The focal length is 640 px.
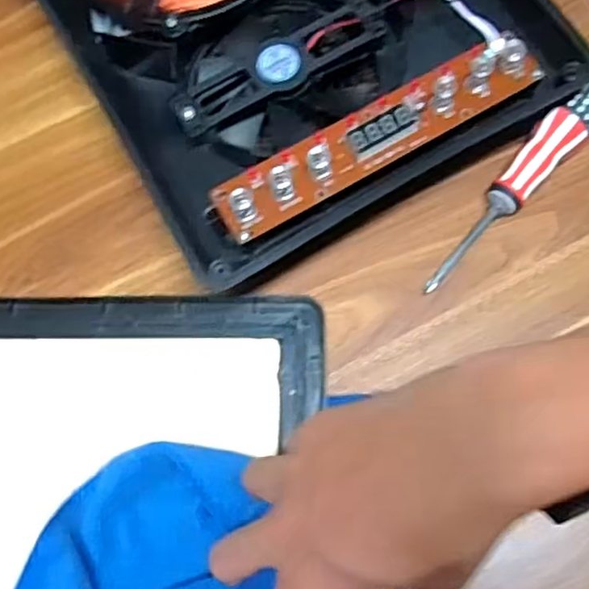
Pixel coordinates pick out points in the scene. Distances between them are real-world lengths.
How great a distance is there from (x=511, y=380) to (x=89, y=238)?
314mm

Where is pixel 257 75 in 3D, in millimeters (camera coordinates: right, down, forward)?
(-20, -134, 416)

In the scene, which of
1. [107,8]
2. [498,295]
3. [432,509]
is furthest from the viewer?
[107,8]

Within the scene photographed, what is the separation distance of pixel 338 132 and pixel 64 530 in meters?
0.27

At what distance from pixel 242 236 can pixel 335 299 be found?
0.247ft

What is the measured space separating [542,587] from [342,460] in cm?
18.8

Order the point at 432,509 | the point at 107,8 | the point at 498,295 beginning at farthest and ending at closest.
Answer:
1. the point at 107,8
2. the point at 498,295
3. the point at 432,509

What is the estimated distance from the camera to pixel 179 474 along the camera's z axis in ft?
1.13

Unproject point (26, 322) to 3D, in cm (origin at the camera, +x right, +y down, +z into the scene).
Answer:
(-16.6, 2.0, 42.0)

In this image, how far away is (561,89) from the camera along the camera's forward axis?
0.40m

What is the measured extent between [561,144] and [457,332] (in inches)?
5.31

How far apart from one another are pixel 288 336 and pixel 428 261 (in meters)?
0.10

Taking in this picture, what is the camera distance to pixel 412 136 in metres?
0.39

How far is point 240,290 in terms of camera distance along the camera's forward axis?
42.1 cm

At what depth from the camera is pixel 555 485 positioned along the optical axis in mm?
200

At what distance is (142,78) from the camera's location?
1.458 ft

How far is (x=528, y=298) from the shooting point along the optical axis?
39.5cm

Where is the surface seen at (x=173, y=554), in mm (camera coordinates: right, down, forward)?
(-62, 138, 333)

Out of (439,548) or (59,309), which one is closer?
(439,548)

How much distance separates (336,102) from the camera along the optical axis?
0.44 m

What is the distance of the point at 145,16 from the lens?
17.04 inches

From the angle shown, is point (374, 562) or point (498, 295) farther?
point (498, 295)

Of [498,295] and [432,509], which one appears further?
[498,295]
